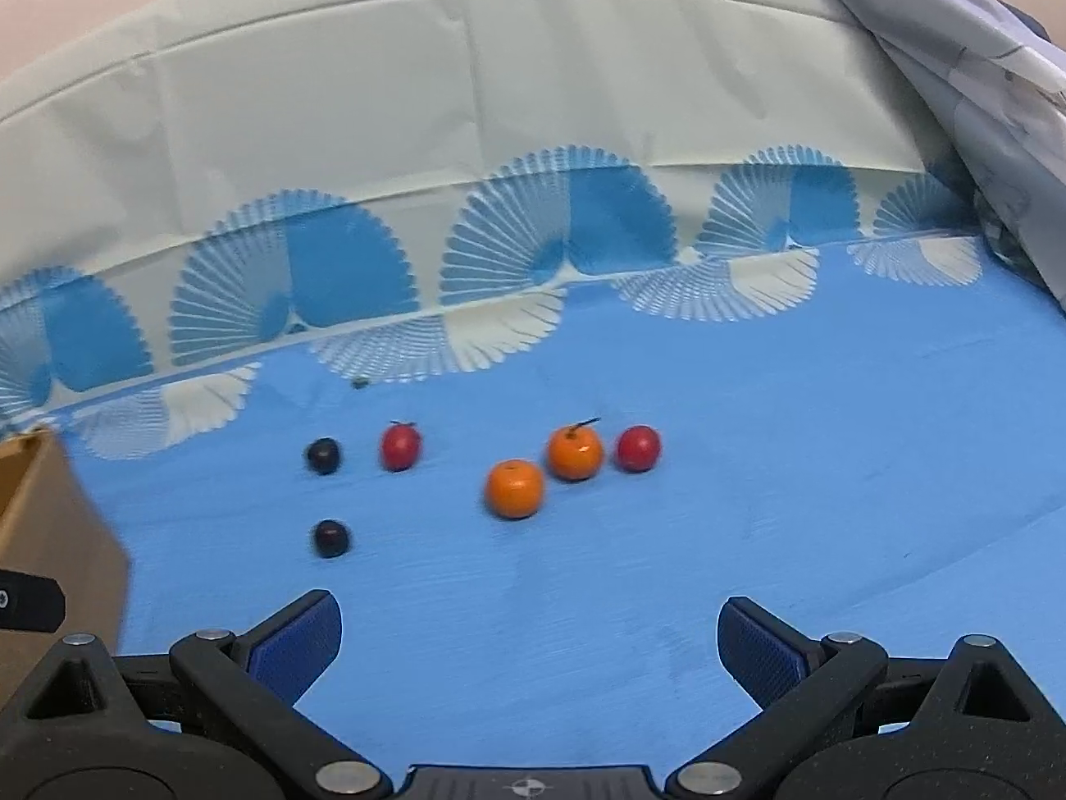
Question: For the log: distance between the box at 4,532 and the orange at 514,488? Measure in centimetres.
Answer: It comes to 30.9cm.

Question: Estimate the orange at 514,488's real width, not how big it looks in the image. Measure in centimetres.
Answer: Something like 3.8cm.

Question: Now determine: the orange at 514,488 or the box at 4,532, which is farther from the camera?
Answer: the orange

